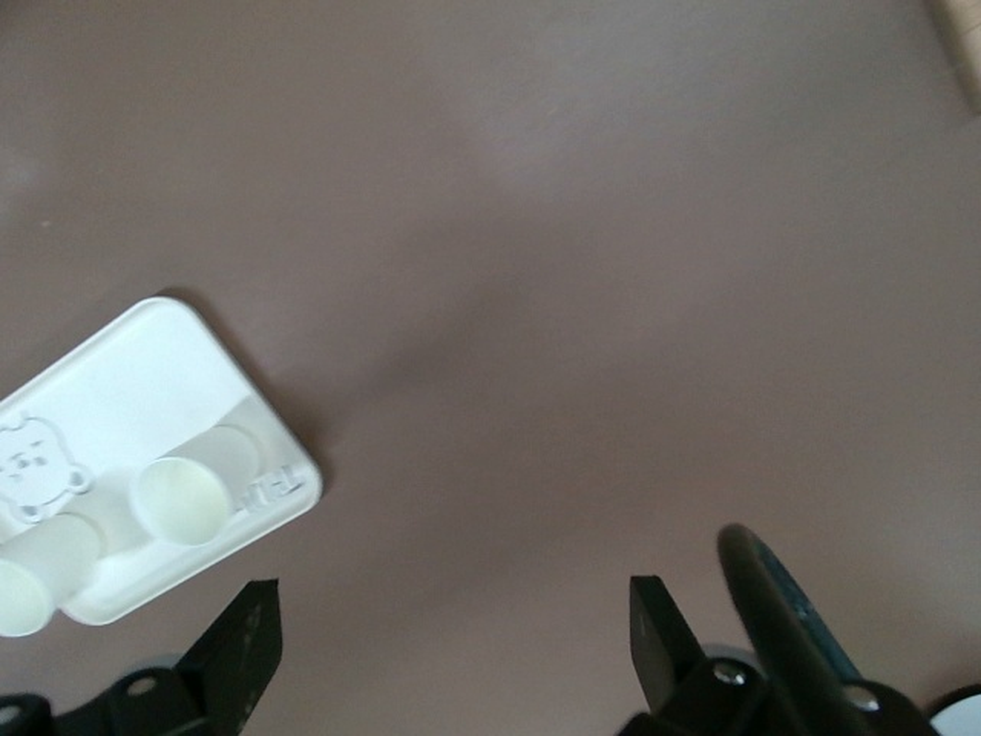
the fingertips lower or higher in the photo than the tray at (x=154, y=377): Lower.
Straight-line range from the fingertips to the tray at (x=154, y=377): 432 mm.
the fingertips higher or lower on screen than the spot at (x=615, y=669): Higher.
